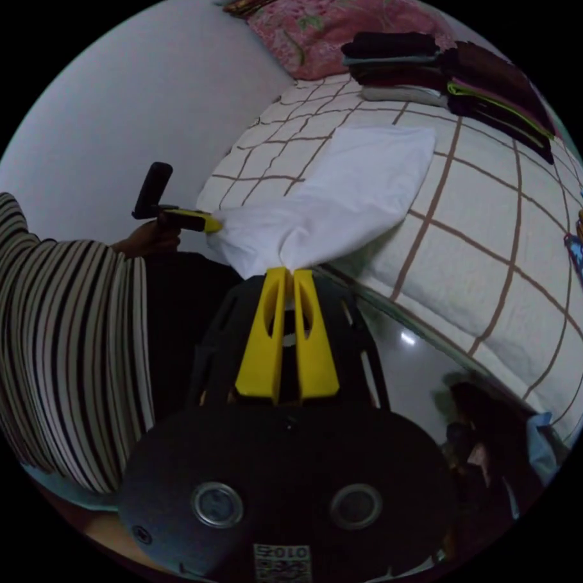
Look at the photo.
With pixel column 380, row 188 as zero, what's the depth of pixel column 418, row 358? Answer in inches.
24.3 in

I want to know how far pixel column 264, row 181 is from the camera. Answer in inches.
29.7 in

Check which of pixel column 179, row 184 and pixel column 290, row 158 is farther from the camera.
pixel column 179, row 184

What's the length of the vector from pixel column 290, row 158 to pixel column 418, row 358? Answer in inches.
56.5 in

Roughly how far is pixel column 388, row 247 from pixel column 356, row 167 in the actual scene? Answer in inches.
10.6 in

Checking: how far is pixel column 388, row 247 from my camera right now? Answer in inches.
15.8 in

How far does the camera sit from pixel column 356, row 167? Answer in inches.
17.4 in

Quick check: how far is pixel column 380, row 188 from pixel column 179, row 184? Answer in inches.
47.8 in

